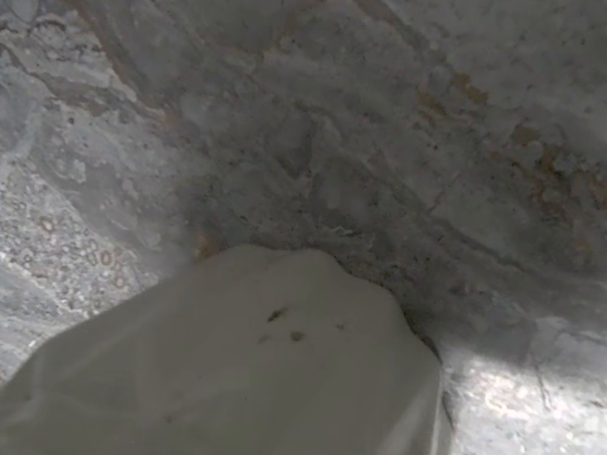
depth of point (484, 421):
13 centimeters
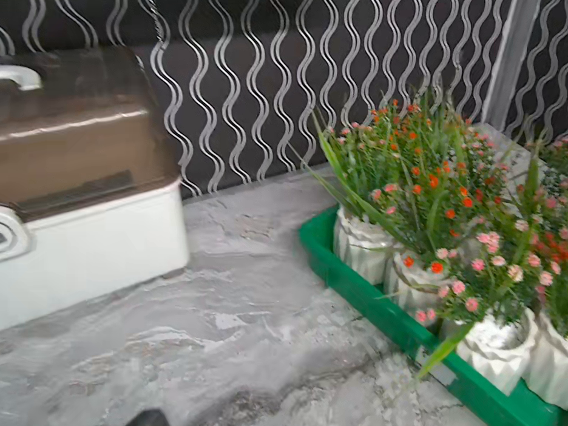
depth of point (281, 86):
67 centimeters
